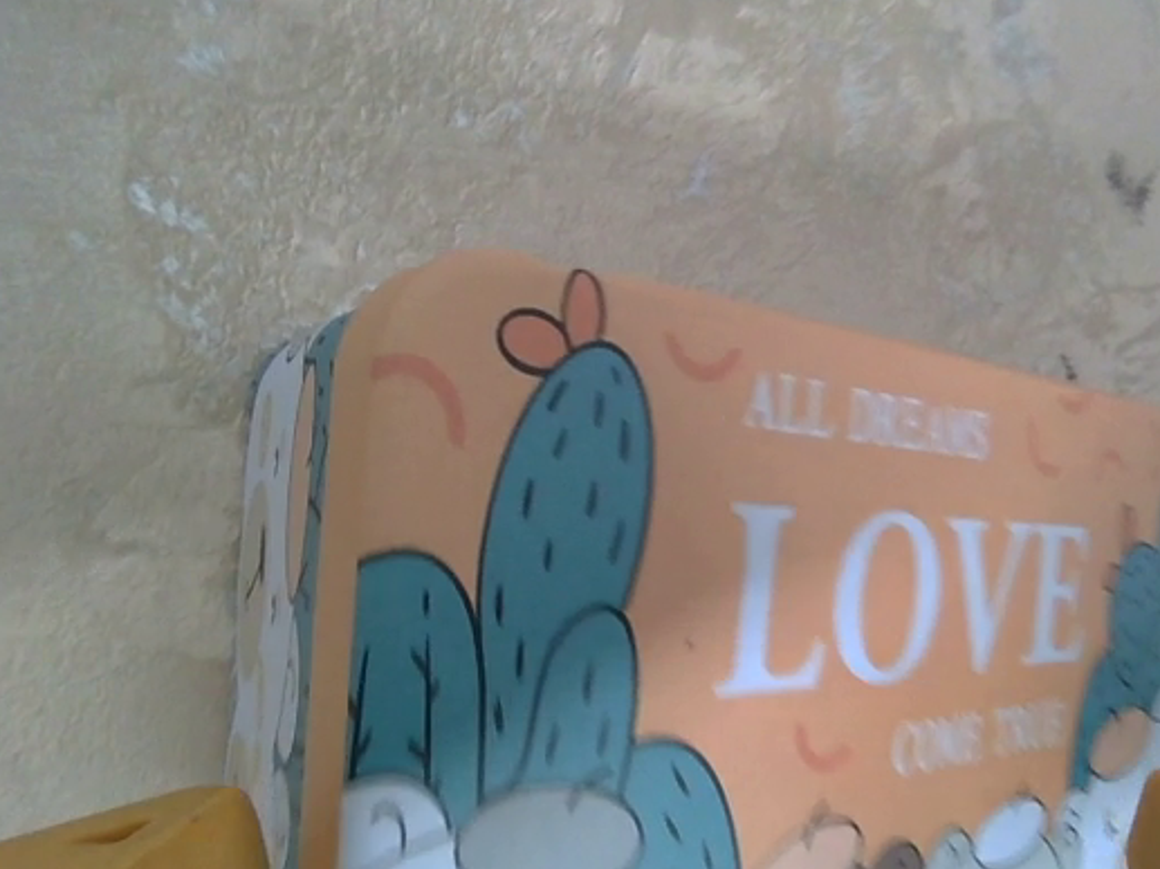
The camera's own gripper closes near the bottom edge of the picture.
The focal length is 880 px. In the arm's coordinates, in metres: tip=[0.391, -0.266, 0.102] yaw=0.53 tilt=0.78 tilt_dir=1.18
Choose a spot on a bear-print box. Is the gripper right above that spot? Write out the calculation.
Bear-print box: pixel (705, 652)
Spot straight below the gripper: (626, 791)
Gap right in the picture ≈ 0.011 m
Gap up in the picture ≈ 0.015 m
Picture right, in the arm's axes = (cos(yaw), sin(yaw)) = (cos(0.53), sin(0.53)) = (0.863, 0.506)
Picture up, in the arm's axes = (-sin(yaw), cos(yaw)) = (-0.506, 0.863)
Move = gap right · picture right + gap up · picture up = 0.011 · (0.863, 0.506) + 0.015 · (-0.506, 0.863) = (0.002, 0.019) m
Target = tip + move = (0.391, -0.266) + (0.002, 0.019) = (0.393, -0.247) m
Distance to move = √(0.002² + 0.019²) = 0.019 m
Lined up (within 0.02 m)? 0.019 < 0.02, so yes
